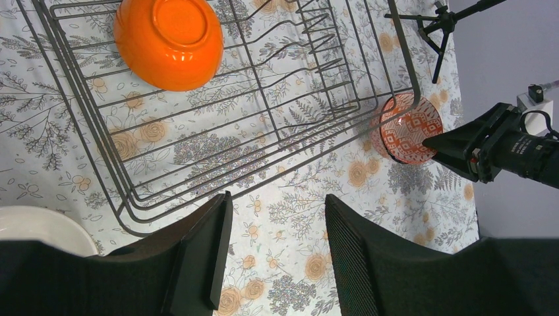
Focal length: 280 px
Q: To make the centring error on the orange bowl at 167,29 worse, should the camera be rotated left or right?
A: right
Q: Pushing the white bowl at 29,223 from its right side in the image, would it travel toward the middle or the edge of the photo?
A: the edge
